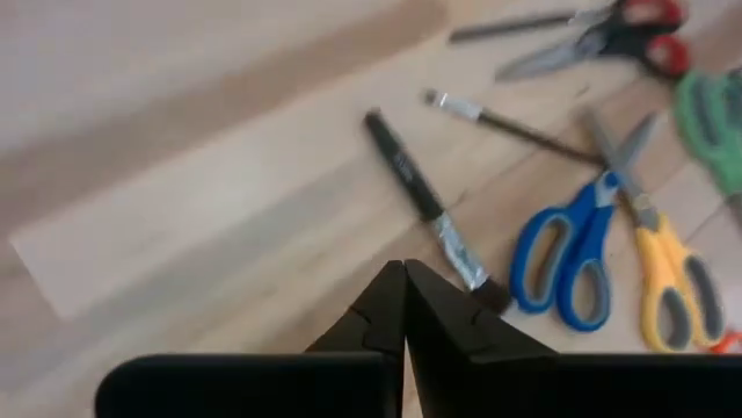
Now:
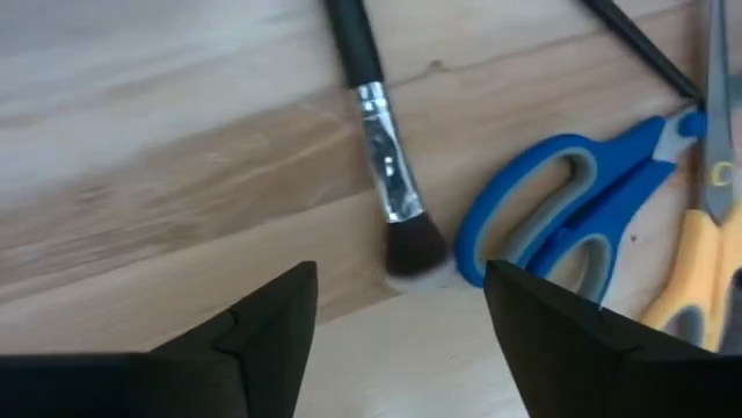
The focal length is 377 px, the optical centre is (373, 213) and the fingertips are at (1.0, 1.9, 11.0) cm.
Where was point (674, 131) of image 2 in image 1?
[602, 187]
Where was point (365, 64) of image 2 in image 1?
[434, 205]
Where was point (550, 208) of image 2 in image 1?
[555, 254]
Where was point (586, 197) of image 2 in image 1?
[572, 242]
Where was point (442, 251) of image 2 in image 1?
[507, 296]
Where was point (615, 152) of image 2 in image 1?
[576, 210]
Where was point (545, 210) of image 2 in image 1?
[553, 256]
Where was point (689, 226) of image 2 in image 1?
[640, 238]
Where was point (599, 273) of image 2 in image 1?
[600, 284]
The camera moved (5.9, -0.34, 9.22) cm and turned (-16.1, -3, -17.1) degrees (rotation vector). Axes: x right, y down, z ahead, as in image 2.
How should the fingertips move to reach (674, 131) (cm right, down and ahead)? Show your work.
In image 1: (602, 187)
Lens distortion: small, but the shift is too small to rely on once the turn is undone
Depth by eye ≈ 16.5 cm
Right of the camera ≈ 13.4 cm
Down from the camera ≈ -3.6 cm
Offset = (right, down, depth) − fingertips = (13.4, -3.6, 16.5) − (1.0, 1.9, 11.0) = (12.4, -5.5, 5.5) cm
Between the fingers? no
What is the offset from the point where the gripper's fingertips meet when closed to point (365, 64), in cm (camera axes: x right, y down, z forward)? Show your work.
In image 1: (434, 205)
Lens distortion: small
With the camera's turn undone = (434, 205) rotated by (16.1, 3, 17.1) degrees = (473, 119)
Shift in x = 473 − 365 = 108 px
Pixels from centre = 473 − 373 = 100 px
Depth = (focal length × move right − pixels from centre × move ahead) / shift = (377 × 5.9 − 100 × 9.22) / 108 = (2224.3 − 922) / 108 = 1302.3 / 108 = 12.1 cm
Right of the camera = (x − centre x) × depth / focal length = (365 − 373) × 12.1 / 377 = -0.3 cm
Down from the camera = (y − centre y) × depth / focal length = (64 − 213) × 12.1 / 377 = -4.8 cm
Offset = (right, down, depth) − fingertips = (-0.3, -4.8, 12.1) − (1.0, 1.9, 11.0) = (-1.3, -6.7, 1.1) cm
Between the fingers? no
